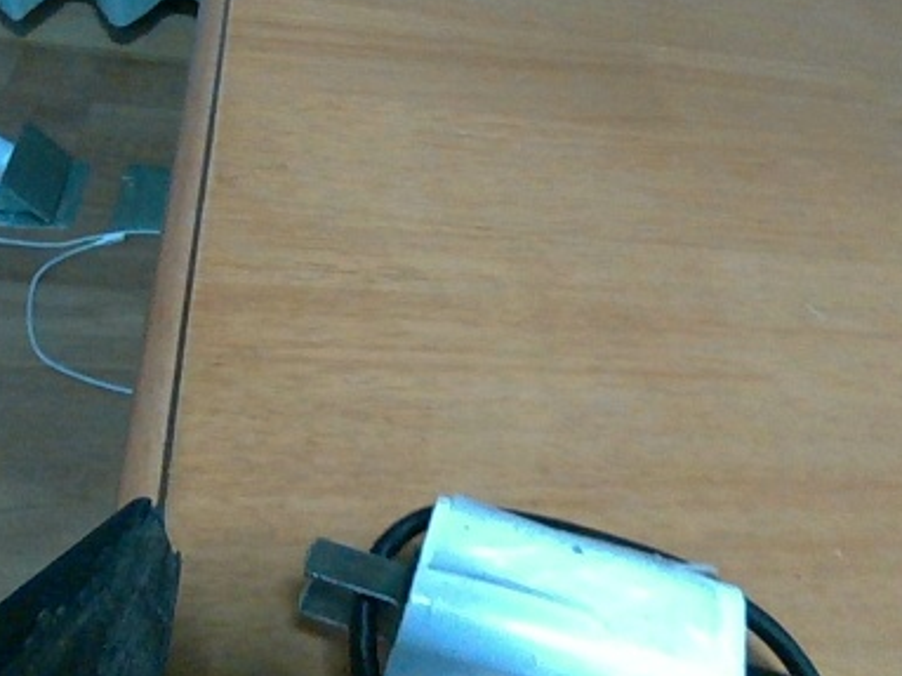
up/down move to align with the charger at pixel (561, 644) (tool frame) = Down by 3.0 cm
TCP lateral offset to the charger at pixel (561, 644) = Right by 0.5 cm
